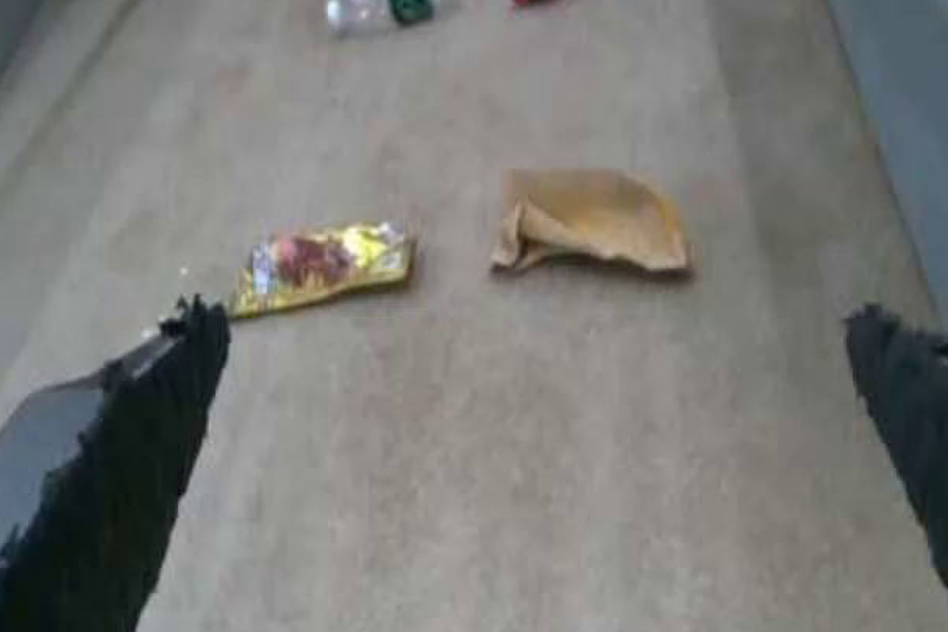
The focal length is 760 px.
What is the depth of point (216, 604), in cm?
58.5
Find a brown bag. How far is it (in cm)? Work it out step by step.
Location: (605, 216)
Edges: (504, 220), (680, 222)
Size in the image = sqrt((680 - 504)^2 + (222 - 220)^2) = 176 px
True size ≈ 15.7 cm
Depth = focal length * true size / size in the image = 760 * 15.7 / 176 = 67.8 cm
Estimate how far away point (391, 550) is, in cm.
57.9
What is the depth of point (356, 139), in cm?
92.3
